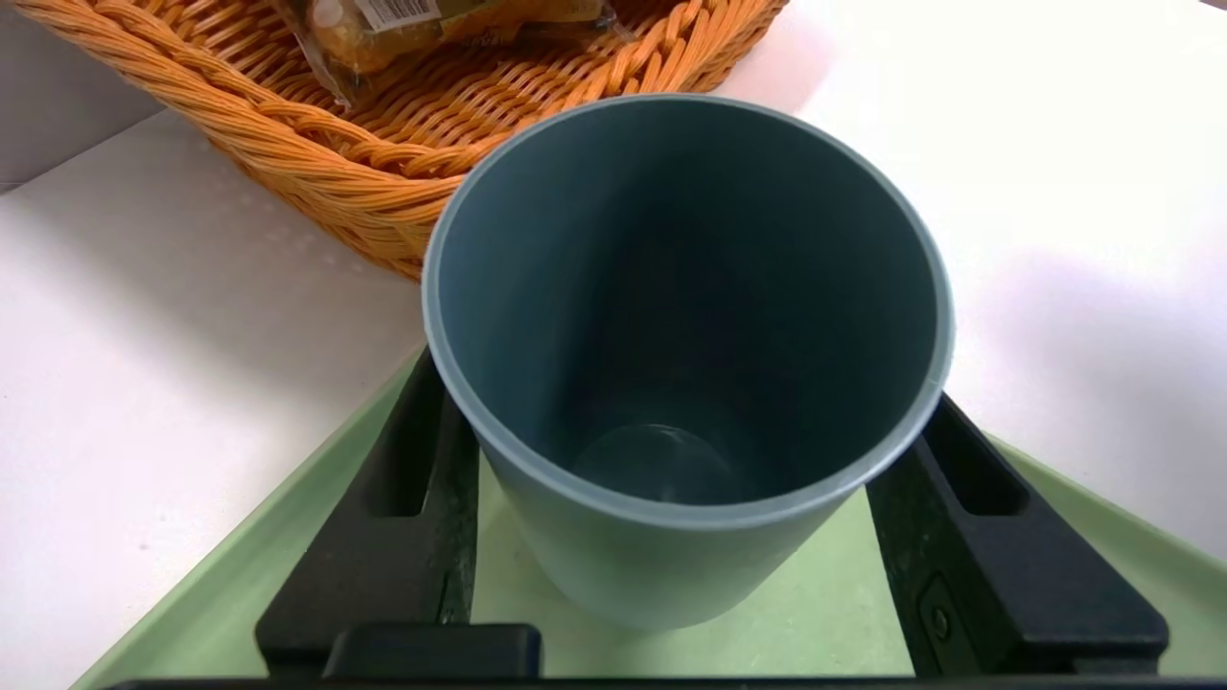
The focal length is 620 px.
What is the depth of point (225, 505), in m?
0.172
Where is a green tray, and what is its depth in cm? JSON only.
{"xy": [811, 626], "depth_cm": 16.4}
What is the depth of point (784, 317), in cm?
12.4
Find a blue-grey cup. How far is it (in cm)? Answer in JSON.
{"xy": [687, 290], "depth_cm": 13.5}
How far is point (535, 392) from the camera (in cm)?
14.0
